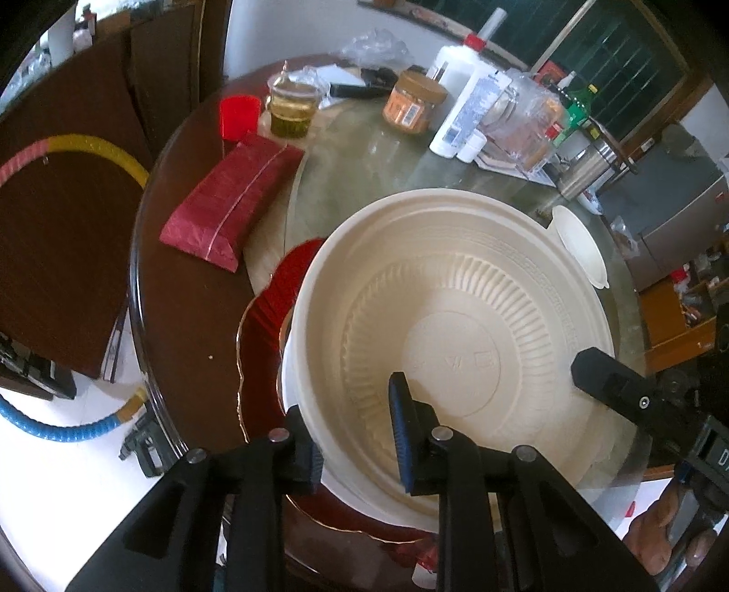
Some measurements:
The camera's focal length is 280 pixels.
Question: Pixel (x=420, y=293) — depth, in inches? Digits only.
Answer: 5.6

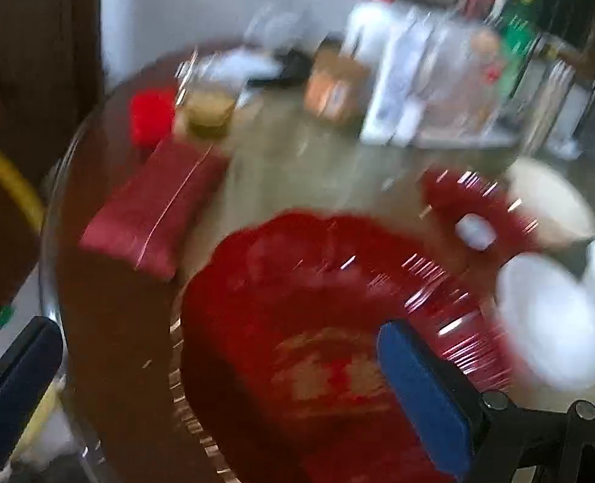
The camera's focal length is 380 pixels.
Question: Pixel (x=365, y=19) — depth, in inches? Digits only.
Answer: 17.1

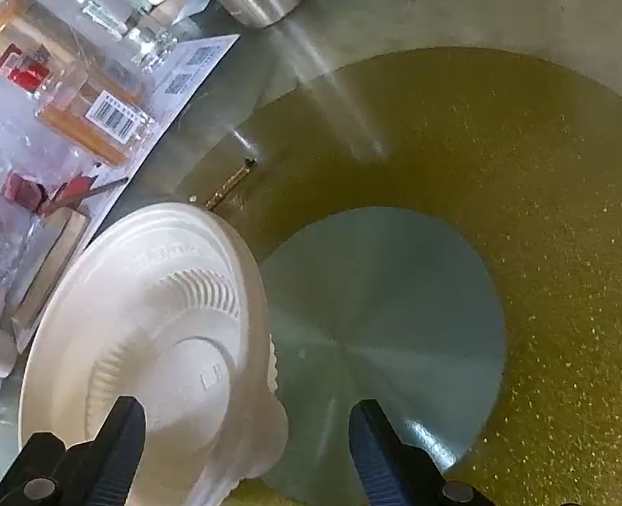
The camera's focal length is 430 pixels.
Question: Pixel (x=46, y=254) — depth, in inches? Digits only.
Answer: 11.3

